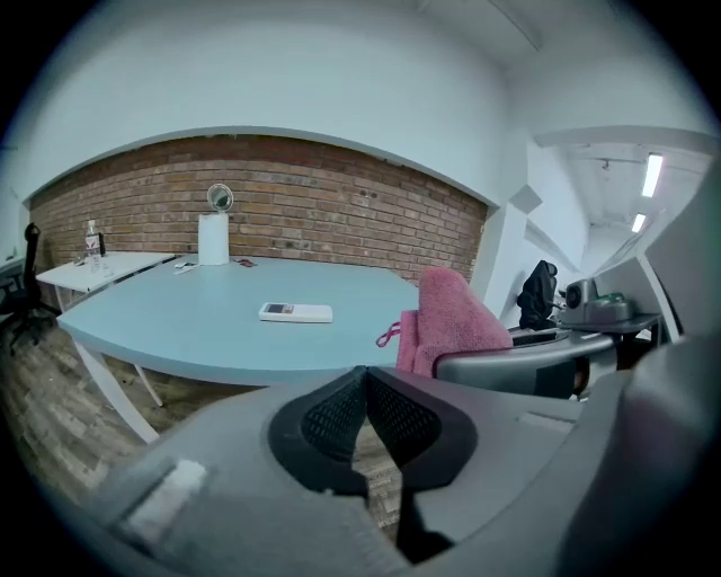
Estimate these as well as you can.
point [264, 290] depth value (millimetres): 468
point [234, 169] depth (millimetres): 671
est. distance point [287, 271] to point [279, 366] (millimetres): 545
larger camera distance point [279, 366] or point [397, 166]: point [397, 166]
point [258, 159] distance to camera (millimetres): 696
